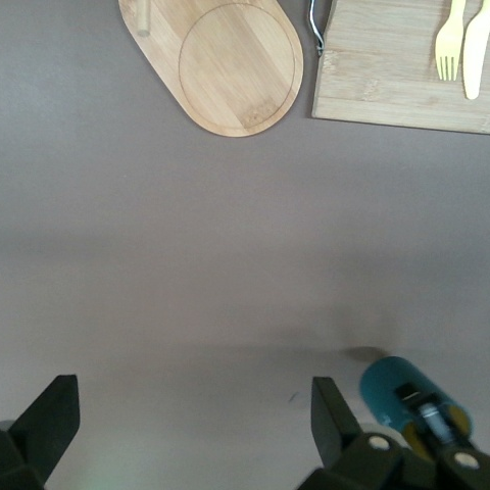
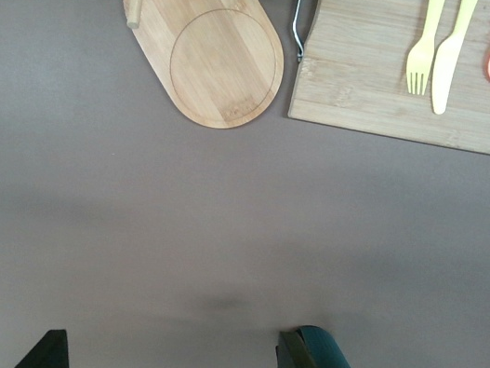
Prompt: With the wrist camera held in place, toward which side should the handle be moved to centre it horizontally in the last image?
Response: left

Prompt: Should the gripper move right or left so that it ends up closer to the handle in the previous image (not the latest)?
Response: left

